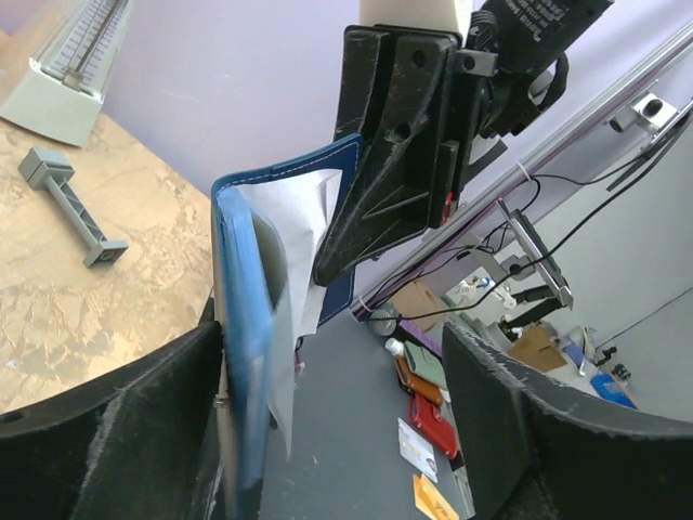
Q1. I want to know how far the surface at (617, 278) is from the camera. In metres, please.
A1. 2.672 meters

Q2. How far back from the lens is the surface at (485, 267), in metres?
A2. 0.874 meters

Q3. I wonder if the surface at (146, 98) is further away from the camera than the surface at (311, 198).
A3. yes

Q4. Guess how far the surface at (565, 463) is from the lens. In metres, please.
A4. 0.061 meters

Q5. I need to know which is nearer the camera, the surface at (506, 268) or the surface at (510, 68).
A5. the surface at (510, 68)

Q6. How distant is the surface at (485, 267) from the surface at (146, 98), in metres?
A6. 0.689 meters

